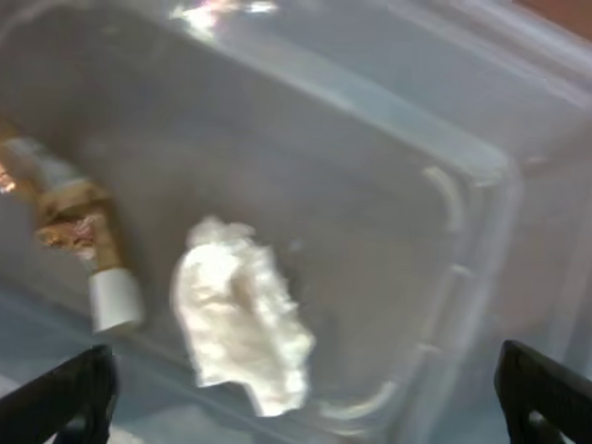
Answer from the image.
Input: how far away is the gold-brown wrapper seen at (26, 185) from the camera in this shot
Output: 18.9 cm
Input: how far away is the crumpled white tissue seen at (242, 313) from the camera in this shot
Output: 16.8 cm
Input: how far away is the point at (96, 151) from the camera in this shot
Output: 22.1 cm
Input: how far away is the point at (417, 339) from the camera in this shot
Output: 21.6 cm
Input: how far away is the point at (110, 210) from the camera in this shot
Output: 20.3 cm
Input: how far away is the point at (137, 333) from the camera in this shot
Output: 20.7 cm
